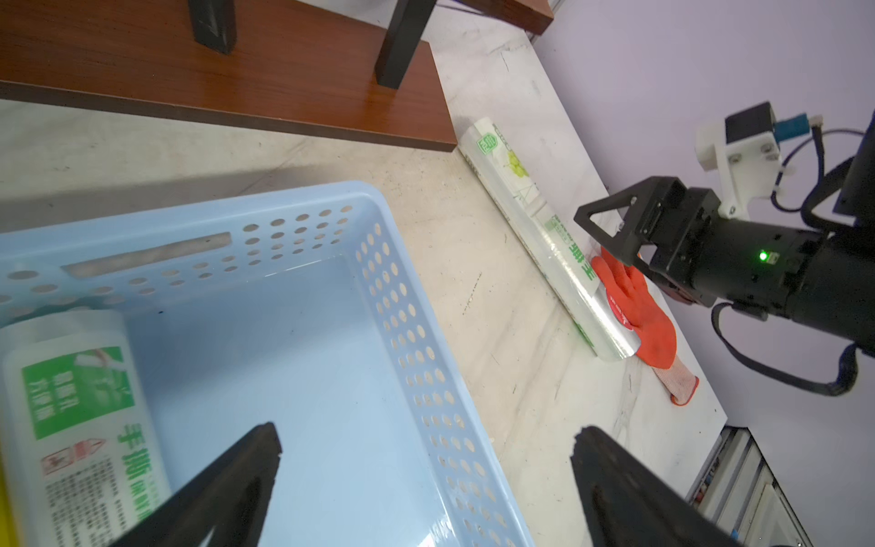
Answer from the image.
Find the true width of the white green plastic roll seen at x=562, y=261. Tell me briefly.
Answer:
The white green plastic roll seen at x=562, y=261: about 1.9 inches.
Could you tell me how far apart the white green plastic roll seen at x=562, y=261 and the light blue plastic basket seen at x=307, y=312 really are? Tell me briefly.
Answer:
About 10.6 inches.
